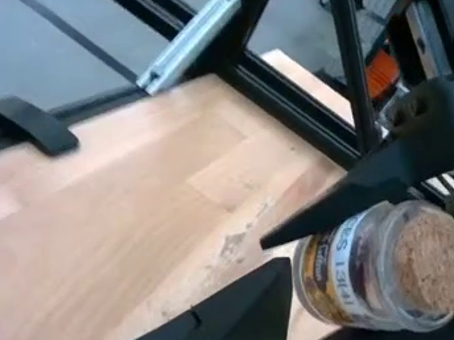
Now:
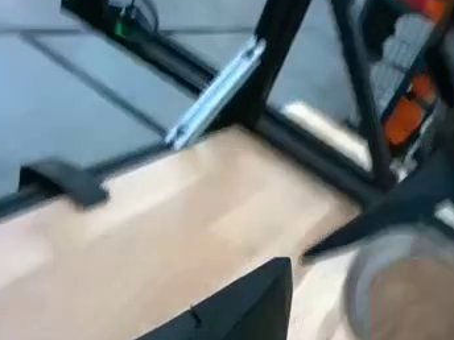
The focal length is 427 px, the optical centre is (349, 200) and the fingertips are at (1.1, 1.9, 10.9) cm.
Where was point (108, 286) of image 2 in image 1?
[82, 240]
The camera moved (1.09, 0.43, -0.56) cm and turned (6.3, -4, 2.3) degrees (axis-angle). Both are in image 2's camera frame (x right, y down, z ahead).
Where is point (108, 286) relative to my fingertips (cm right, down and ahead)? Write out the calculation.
Match in image 1: (82, 240)
Lens distortion: small
Corrected for the turn = (82, 240) rotated by (-6.3, 4, -2.3) degrees = (120, 295)
Disparity in x = 120 - 108 = 12 px
Pixels from centre = 120 - 349 = -229 px
Depth = (focal length · move right - pixels from centre · move ahead) / disparity = (427 · 1.09 - (-229) · (-0.56)) / 12 = (465.43 - 128.24) / 12 = 337.19 / 12 = 28.1 cm
Right of the camera ≈ -16.0 cm
Down from the camera ≈ 5.8 cm
From the fingertips = (right, down, depth) - fingertips = (-16.0, 5.8, 28.1) - (1.1, 1.9, 10.9) = (-17.1, 3.9, 17.2) cm
Is that point where the fingertips would close? no
